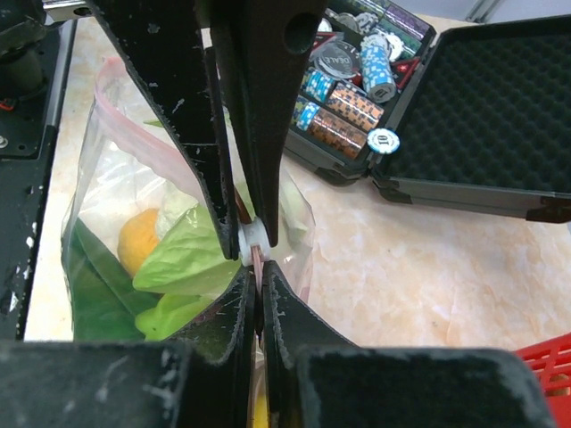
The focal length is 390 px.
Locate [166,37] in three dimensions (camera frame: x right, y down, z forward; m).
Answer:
(-0.023, -0.033, 0.072)

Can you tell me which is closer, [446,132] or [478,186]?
[478,186]

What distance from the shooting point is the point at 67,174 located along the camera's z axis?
0.424 meters

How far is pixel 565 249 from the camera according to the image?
1.862 ft

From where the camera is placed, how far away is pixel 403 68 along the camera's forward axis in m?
0.547

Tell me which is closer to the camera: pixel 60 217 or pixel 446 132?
pixel 60 217

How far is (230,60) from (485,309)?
506 mm

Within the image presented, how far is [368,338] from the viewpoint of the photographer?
0.435 metres

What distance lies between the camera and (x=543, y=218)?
0.381 metres

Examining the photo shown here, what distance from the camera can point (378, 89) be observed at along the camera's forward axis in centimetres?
50.6

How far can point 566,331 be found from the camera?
1.668 ft

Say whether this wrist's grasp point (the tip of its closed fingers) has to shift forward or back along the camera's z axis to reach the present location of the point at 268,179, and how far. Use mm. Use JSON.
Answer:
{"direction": "back", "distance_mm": 36}

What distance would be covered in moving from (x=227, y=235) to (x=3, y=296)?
351 millimetres

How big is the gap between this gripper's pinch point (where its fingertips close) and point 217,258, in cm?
2.2

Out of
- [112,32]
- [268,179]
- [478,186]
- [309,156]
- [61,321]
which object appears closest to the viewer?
[112,32]

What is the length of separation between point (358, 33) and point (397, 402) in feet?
1.973

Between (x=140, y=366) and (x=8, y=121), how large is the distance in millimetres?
507

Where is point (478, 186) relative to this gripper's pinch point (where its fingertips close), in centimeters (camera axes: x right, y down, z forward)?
(20.3, -4.9, 24.5)

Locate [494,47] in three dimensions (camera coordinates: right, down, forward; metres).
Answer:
(0.305, -0.243, 0.570)

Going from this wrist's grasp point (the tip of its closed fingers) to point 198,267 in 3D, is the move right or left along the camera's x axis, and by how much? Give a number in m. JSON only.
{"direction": "left", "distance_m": 0.027}

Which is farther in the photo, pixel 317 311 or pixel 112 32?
pixel 317 311

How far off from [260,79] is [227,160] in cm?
2.6

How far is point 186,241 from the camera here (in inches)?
6.42

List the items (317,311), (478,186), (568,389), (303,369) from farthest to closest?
1. (317,311)
2. (478,186)
3. (568,389)
4. (303,369)

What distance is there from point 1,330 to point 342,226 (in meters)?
0.375

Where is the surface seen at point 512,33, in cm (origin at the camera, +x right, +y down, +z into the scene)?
(32.9, -26.2, 56.7)

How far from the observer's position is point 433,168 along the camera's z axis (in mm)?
461
